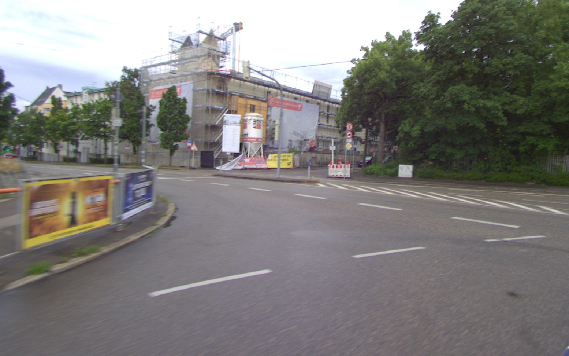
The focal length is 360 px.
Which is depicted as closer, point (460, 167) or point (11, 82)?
point (460, 167)

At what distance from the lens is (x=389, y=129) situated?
36.0 m

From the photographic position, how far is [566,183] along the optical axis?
23878 mm

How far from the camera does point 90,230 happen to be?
236 inches

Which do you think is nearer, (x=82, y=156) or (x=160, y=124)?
(x=160, y=124)

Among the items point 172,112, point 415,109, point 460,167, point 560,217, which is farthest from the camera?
point 172,112

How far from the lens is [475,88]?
24.4 meters

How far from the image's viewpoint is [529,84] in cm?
2727

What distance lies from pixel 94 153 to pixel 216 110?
3507 cm

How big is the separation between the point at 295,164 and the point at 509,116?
82.1 ft

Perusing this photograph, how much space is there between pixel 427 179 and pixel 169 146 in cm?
2800

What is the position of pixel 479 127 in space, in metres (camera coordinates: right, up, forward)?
(14.62, 3.67, 27.04)

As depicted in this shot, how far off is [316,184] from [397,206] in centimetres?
769

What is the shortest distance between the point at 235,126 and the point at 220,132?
287cm

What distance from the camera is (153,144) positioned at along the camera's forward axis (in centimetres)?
5096

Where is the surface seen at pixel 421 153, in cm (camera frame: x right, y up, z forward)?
(1153, 195, 3040)

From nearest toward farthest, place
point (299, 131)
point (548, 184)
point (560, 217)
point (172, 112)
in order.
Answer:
point (560, 217), point (548, 184), point (172, 112), point (299, 131)

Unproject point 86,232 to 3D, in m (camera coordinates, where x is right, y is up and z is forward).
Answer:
(-3.44, -0.91, 6.36)

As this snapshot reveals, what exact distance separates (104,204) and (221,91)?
41093mm

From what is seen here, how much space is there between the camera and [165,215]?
853 centimetres

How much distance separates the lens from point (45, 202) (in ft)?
16.5

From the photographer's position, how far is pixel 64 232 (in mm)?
5405

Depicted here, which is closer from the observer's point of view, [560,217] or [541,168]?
[560,217]
